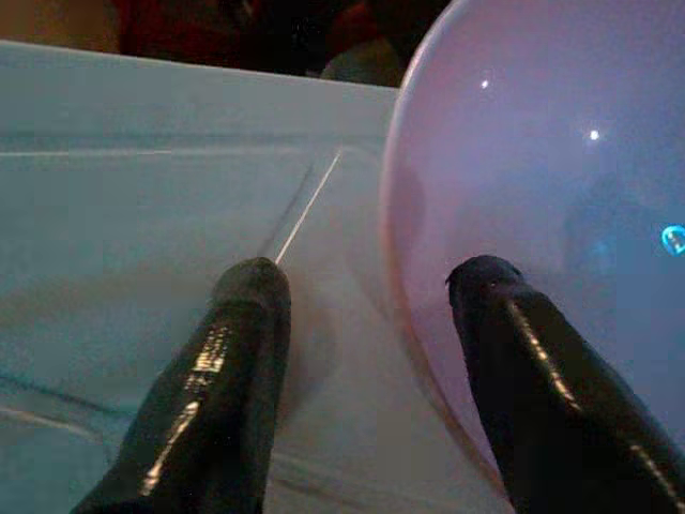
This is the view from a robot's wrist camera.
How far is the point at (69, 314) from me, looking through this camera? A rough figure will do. I'd estimate 81 millimeters.
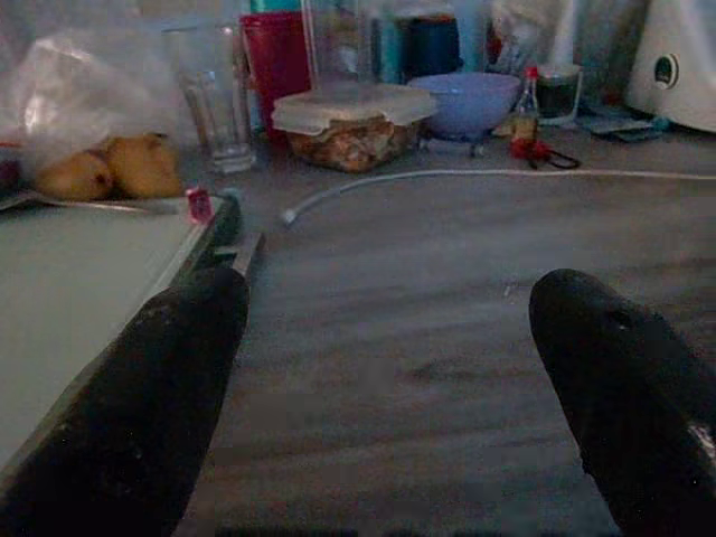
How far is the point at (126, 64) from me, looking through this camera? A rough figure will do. I'd estimate 393 millimeters.
